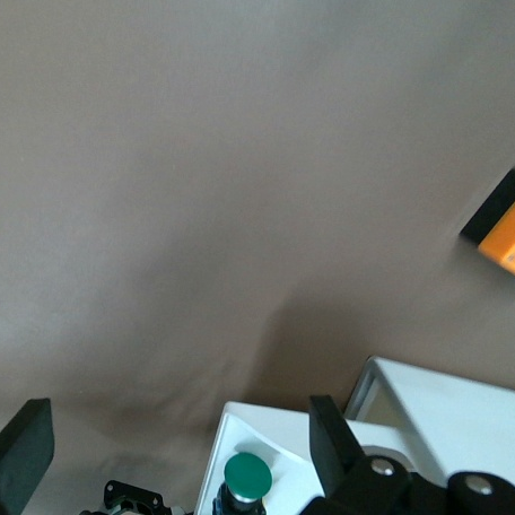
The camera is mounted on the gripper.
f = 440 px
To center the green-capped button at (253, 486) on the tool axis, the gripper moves 5.0 cm to the right and 16.9 cm down.
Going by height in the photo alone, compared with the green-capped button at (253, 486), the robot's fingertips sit higher.
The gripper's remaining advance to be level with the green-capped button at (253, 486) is 18.9 cm.
